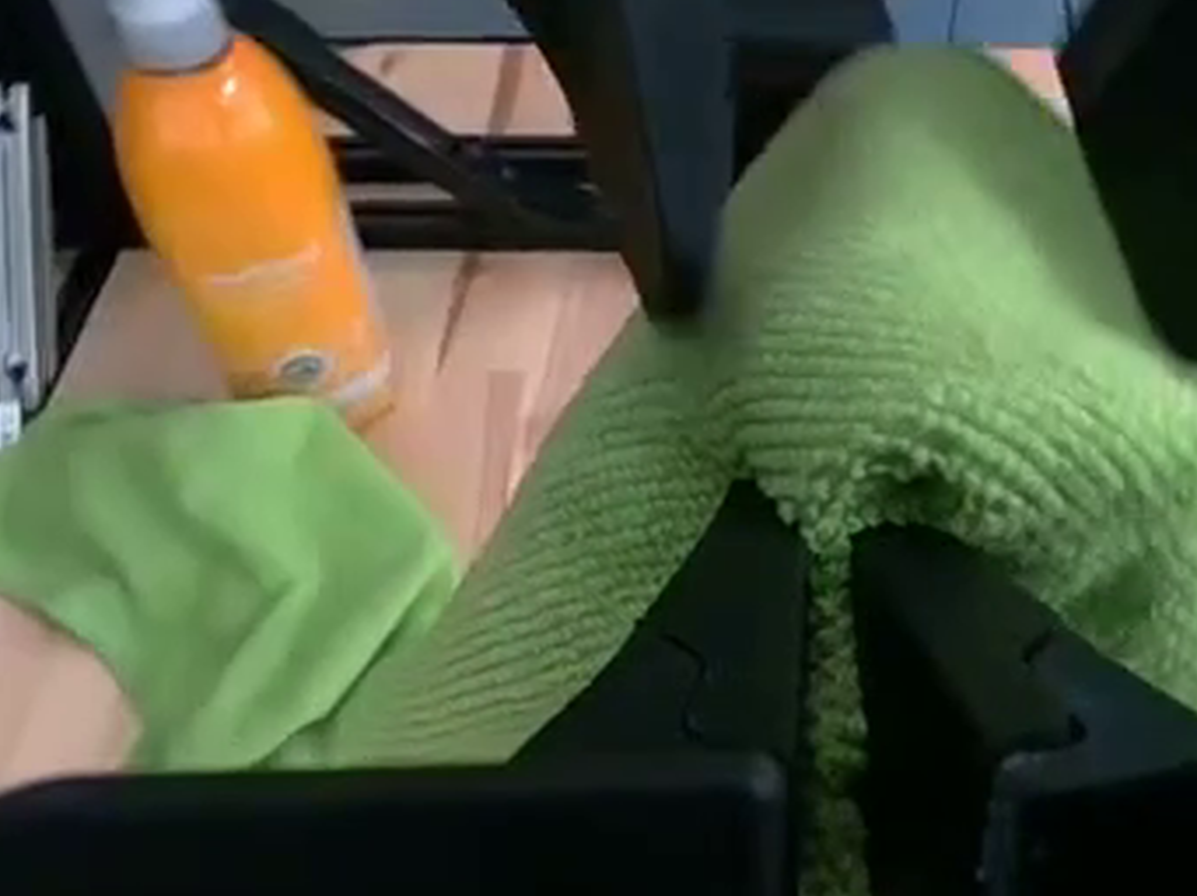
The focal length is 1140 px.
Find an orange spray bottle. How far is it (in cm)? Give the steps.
Location: (218, 141)
Edge pixels: (122, 159), (295, 91)
Span in pixels = √((295 - 122)² + (159 - 91)²) = 186 px
Real span ≈ 6.7 cm
Distance from the camera = focal length × real span / span in pixels = 1140 × 6.7 / 186 = 41.1 cm
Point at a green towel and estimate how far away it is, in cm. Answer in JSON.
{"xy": [918, 372], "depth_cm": 9.5}
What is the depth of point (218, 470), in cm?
45.9
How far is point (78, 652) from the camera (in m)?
0.461
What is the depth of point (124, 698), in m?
0.448
